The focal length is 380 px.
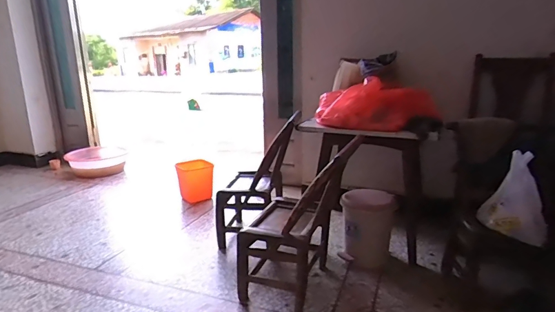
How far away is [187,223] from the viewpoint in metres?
2.53

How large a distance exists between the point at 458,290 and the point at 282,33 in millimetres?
2068

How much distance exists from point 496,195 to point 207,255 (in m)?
1.41

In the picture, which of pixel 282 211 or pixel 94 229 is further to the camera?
pixel 94 229

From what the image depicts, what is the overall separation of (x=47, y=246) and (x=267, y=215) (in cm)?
125.5

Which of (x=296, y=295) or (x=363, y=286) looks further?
(x=363, y=286)

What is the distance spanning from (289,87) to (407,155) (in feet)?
4.34

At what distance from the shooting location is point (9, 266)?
1.88 metres

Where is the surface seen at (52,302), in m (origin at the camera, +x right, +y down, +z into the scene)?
(-0.926, 0.603, 1.576)

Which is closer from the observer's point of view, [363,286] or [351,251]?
[363,286]

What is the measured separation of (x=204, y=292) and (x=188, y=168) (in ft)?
4.20

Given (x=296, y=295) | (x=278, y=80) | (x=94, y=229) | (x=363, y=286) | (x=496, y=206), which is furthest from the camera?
(x=278, y=80)

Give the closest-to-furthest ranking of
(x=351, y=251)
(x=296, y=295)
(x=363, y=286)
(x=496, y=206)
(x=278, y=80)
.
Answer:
(x=496, y=206) < (x=296, y=295) < (x=363, y=286) < (x=351, y=251) < (x=278, y=80)

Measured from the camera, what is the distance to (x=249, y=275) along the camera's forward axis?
5.091ft

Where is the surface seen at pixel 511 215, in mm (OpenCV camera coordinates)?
(788, 199, 1282)

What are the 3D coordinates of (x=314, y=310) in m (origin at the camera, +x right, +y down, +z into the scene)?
(0.146, 0.606, 1.489)

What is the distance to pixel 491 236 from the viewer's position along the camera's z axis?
1.57 meters

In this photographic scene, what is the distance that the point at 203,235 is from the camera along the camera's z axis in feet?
7.41

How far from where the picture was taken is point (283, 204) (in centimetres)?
180.8

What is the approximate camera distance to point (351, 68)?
1993 mm

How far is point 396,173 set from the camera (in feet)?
6.58

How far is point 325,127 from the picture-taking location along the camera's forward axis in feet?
5.86

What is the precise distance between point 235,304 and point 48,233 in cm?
137.2
